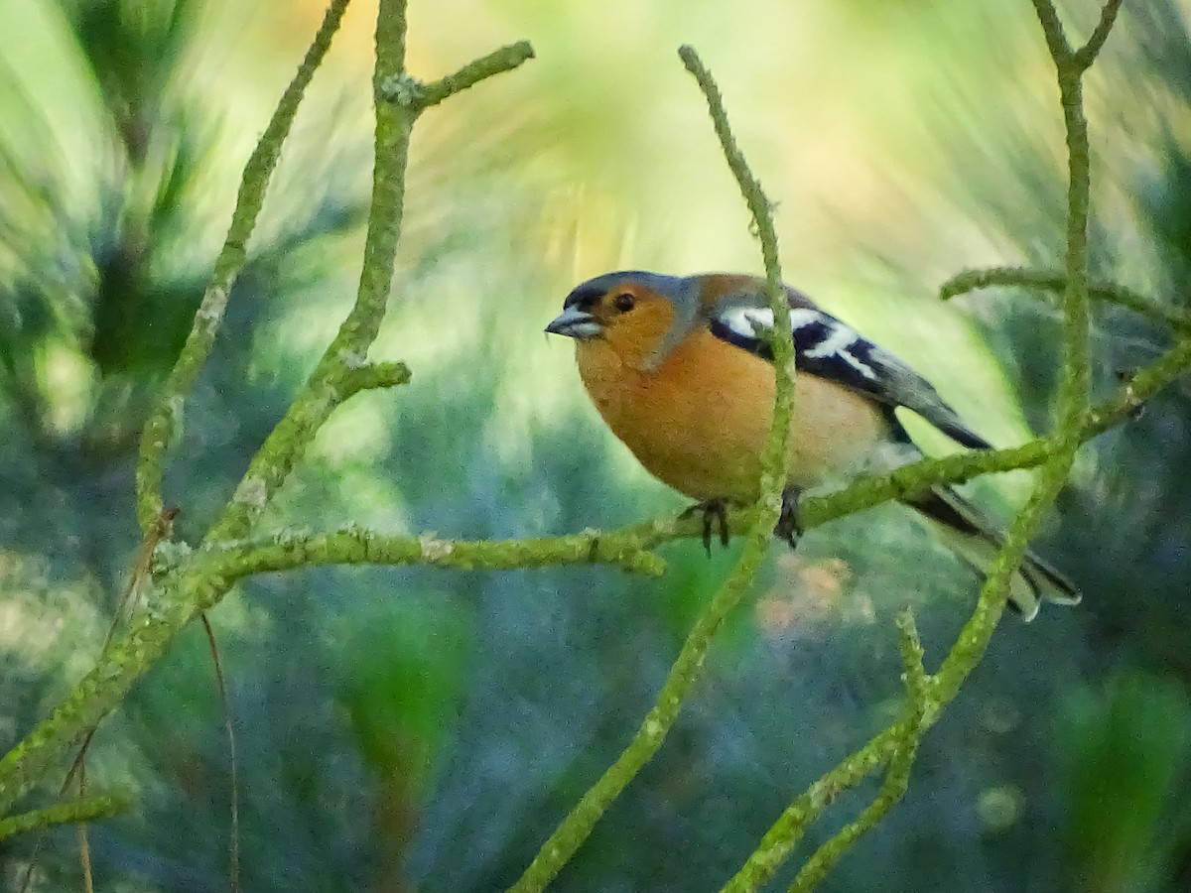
How wide should I open the fingers to get around the bird at (x=727, y=395)? No need to be exact. Answer in a sentence.
=> The physical width of the bird at (x=727, y=395) comes out to 6 cm.
how long the bird at (x=727, y=395) in real life
No need to be exact. Answer in a sentence.
=> The true length of the bird at (x=727, y=395), not its pixel size, is 14 cm.
Depth estimate for the bird at (x=727, y=395), please. No need to be exact. Answer in a sentence.
=> Looking through the camera, the bird at (x=727, y=395) is about 42 cm away.
